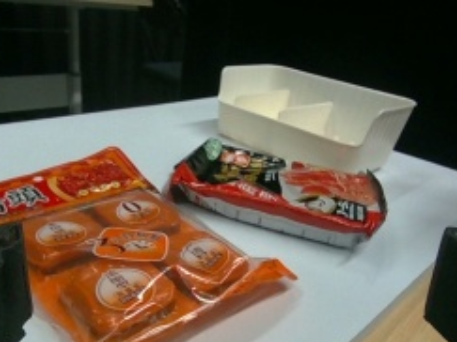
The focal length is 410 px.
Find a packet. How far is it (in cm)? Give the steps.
Location: (320, 203)
Endpoints: (174, 171), (386, 215)
Span in the image = sqrt((386 - 174)^2 + (215 - 171)^2) = 217 px
Physical span: about 19.5 cm
Distance from the camera = focal length * physical span / span in the image = 410 * 19.5 / 217 = 36.8 cm
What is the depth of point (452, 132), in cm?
91.3
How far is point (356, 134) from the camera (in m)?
0.575
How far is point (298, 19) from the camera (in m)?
1.309
